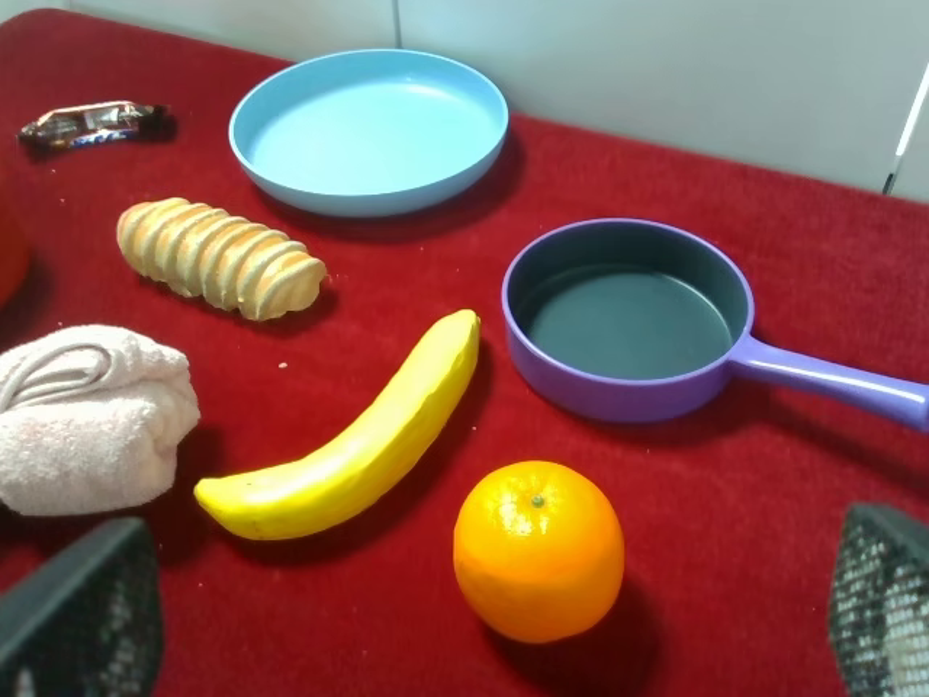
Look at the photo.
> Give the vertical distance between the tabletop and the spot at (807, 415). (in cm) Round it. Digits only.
0
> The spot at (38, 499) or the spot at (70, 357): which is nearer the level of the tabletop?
spot at (38, 499)
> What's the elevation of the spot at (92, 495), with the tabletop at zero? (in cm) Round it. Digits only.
4
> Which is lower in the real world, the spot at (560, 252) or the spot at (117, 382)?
spot at (560, 252)
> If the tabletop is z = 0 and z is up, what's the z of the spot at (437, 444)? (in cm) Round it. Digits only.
0
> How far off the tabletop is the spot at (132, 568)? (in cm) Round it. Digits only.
29
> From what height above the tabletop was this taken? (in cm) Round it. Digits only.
38
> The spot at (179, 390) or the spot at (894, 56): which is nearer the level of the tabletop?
spot at (179, 390)
